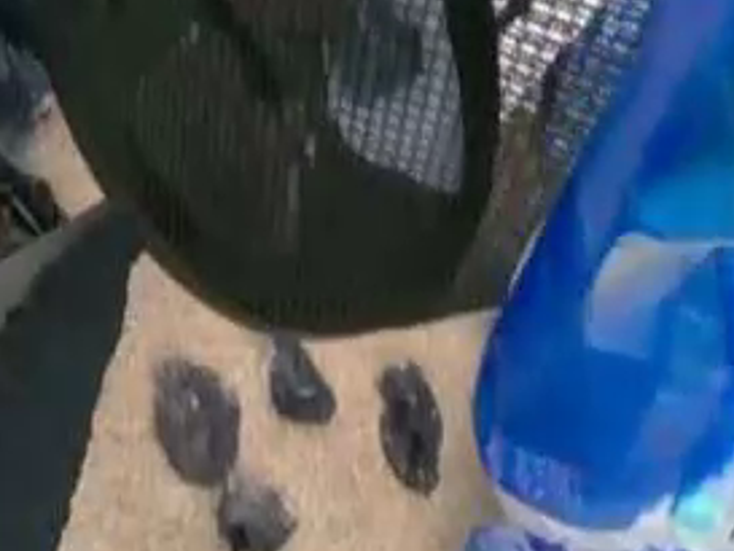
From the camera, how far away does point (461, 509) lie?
0.646 metres

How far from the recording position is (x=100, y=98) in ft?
0.888

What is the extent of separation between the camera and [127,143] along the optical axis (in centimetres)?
27.4

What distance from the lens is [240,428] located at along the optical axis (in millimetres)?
541

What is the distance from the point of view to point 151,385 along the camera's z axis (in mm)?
509

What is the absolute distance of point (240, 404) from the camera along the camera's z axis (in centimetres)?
54.9

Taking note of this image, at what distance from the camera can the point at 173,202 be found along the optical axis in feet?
0.916
